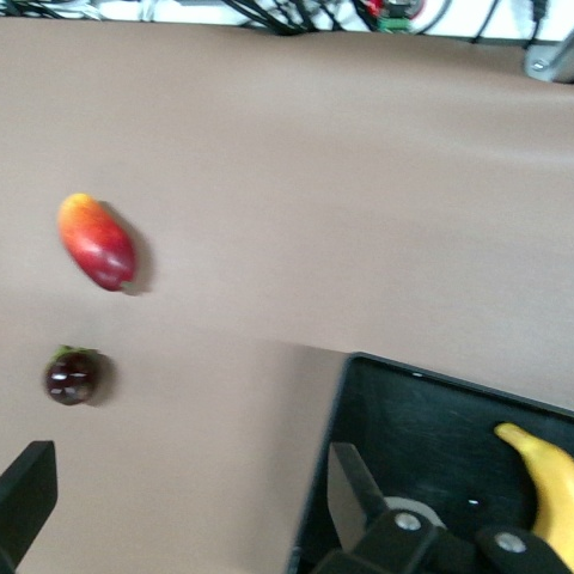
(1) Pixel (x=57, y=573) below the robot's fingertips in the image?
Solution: yes
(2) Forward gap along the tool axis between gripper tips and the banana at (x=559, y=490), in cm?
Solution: roughly 23.3 centimetres
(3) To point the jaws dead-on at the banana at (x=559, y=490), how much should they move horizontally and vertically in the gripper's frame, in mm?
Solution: right by 309 millimetres and down by 135 millimetres
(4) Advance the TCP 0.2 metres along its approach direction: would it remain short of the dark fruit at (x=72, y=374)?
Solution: yes
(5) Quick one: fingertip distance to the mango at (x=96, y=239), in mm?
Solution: roughly 368 millimetres
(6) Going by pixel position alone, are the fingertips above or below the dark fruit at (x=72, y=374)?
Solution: below
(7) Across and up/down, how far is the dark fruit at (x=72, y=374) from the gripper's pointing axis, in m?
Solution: left by 0.150 metres and down by 0.055 metres
